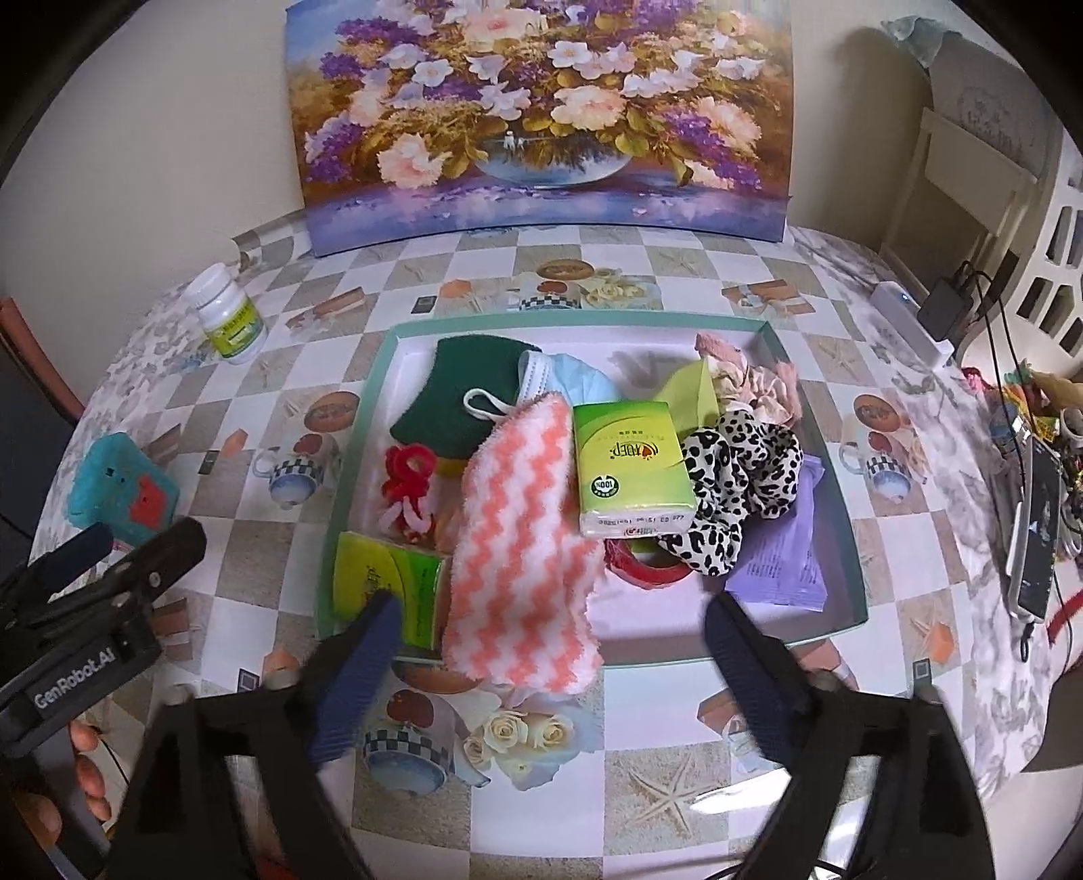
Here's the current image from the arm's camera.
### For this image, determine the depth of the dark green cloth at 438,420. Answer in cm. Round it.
The camera is 24 cm from the dark green cloth at 438,420.

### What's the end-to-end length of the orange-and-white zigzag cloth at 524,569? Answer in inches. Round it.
Roughly 5 in.

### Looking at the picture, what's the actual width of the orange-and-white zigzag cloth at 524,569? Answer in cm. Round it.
My estimate is 6 cm.

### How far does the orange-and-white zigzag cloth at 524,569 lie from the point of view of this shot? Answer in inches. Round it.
The depth is 7 in.

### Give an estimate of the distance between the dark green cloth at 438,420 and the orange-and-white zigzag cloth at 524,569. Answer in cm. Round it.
approx 11 cm

